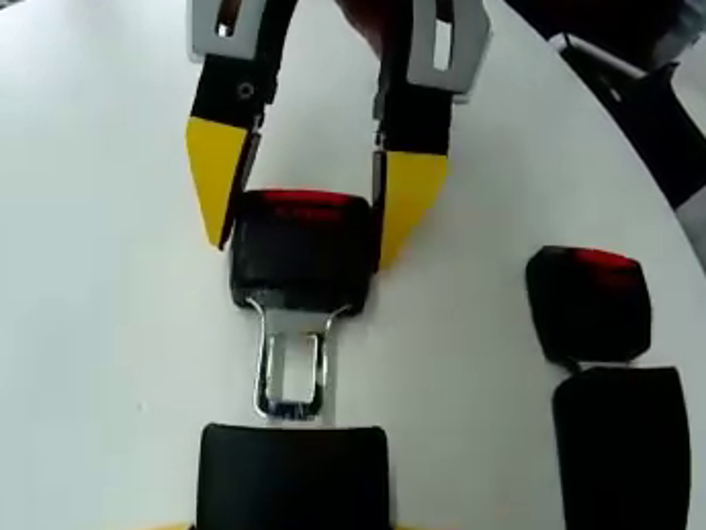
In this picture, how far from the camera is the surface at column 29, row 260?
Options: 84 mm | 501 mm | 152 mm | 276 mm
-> 152 mm
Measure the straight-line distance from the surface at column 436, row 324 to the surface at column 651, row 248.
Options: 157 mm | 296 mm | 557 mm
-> 157 mm
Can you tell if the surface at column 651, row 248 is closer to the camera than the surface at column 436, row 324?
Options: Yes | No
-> No
